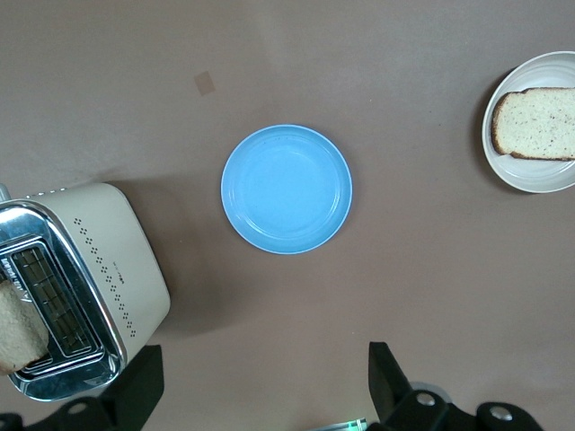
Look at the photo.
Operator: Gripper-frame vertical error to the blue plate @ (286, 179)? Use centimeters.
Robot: You'd move 9.1 cm up.
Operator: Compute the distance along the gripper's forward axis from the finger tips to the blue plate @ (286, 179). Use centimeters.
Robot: Something like 38.3 cm.
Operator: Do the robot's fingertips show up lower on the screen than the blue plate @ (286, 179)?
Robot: Yes.
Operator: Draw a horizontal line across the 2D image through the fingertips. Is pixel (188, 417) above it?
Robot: No.
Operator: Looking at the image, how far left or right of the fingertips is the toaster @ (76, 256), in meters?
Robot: 0.233 m left.
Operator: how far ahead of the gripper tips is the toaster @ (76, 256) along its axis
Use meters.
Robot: Around 0.229 m to go.
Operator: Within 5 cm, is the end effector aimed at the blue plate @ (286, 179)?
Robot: no
